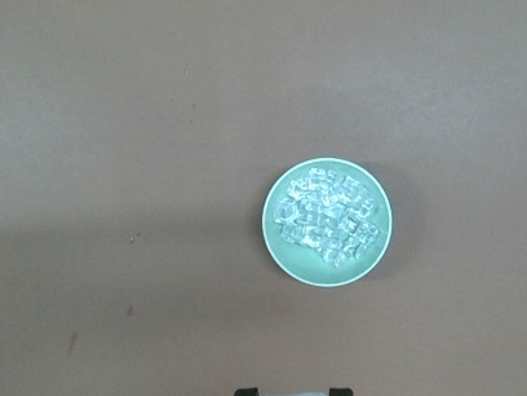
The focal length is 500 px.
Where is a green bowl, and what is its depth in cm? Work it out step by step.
Position in the image: (327, 225)
Edge pixels: (261, 222), (393, 222)
Size in pixels = 393 - 261 = 132 px
True size ≈ 13.8 cm
Distance from the camera = focal length × true size / size in pixels = 500 × 13.8 / 132 = 52.3 cm
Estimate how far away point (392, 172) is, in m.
0.56
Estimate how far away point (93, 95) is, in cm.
55.3
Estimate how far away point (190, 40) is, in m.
0.54
